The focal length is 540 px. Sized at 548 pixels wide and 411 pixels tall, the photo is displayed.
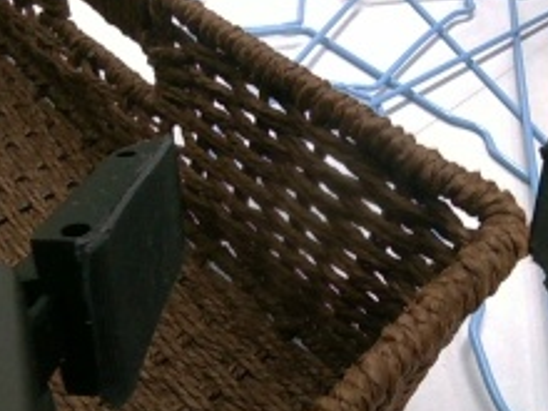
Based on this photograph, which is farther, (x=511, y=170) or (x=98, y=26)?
(x=98, y=26)

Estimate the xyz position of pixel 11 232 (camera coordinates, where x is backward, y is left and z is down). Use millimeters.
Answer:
(-257, 119, 13)

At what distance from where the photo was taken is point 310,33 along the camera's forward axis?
386 mm

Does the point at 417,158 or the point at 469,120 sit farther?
the point at 469,120

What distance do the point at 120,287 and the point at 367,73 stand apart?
306 millimetres

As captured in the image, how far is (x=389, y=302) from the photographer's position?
0.543 ft

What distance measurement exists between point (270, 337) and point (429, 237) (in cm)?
10.5

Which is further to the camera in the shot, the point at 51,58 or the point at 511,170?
the point at 511,170

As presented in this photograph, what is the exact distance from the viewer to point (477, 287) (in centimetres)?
10.7

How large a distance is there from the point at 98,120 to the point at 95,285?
219 mm

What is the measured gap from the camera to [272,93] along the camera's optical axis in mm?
167

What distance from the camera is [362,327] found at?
185 millimetres

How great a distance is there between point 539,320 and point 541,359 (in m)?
0.02

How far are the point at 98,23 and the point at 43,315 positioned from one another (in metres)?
0.34

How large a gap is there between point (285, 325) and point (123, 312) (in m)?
0.15

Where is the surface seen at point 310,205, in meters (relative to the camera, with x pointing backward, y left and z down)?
(-0.176, -0.012, 0.000)

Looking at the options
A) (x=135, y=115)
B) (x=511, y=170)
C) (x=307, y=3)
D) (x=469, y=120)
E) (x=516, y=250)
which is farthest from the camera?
(x=307, y=3)

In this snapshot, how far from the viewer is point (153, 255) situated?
98 mm

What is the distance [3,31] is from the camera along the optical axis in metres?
0.34

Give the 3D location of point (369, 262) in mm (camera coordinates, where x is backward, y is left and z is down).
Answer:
(-164, -30, 18)

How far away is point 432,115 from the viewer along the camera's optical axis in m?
0.33

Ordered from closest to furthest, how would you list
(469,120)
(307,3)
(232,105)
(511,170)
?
(232,105) → (511,170) → (469,120) → (307,3)

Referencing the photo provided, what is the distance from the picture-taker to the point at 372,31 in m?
0.39
